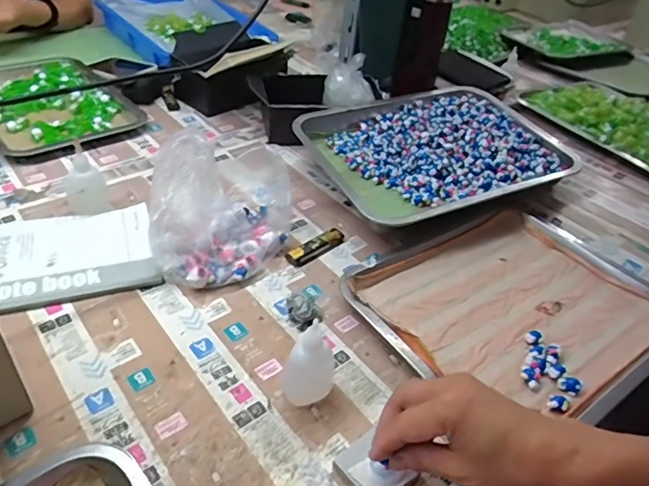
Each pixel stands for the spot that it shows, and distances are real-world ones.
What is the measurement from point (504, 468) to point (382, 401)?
14.7 cm

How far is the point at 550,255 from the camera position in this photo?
0.611 m

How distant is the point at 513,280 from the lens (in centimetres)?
58.0

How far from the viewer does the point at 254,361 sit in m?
0.478

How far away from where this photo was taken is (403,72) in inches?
32.54

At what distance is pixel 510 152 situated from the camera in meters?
0.676

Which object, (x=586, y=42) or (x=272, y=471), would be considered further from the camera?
(x=586, y=42)

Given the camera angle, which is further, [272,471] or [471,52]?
[471,52]

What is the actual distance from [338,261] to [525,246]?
0.755 feet

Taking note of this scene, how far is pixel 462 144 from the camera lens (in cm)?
69.7

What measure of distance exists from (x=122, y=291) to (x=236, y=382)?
0.166 metres

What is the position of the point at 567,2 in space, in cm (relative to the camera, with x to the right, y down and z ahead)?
(50.7, -50.3, 104.7)

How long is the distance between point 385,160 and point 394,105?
4.63 inches

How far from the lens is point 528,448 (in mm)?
320

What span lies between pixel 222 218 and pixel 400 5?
44.7 cm

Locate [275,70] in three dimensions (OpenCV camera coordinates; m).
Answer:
(-0.076, -0.267, 0.781)

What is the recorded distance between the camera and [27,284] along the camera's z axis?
20.10 inches

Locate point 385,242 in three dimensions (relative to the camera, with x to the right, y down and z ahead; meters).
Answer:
(0.076, -0.001, 0.624)

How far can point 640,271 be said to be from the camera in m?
0.585

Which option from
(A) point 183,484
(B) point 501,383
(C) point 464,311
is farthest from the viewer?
(C) point 464,311

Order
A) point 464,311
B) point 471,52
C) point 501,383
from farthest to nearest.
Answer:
point 471,52
point 464,311
point 501,383

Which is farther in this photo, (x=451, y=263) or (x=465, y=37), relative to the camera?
(x=465, y=37)

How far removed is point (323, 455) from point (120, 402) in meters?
0.174
